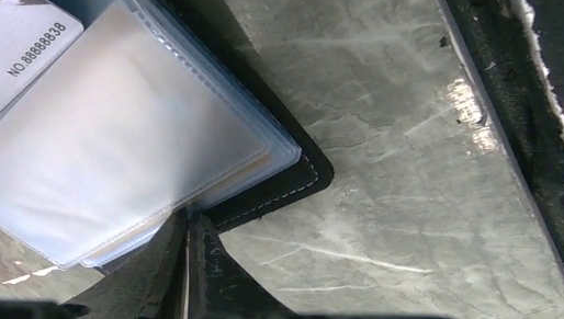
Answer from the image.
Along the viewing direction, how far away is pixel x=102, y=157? 0.128 metres
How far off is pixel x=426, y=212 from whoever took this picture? 0.132 metres
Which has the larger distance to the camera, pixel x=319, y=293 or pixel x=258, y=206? Pixel x=319, y=293
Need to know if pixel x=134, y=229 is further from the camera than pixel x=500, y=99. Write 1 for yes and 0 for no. 1
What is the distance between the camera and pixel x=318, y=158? 0.128 metres
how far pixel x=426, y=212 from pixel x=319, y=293 0.049 metres
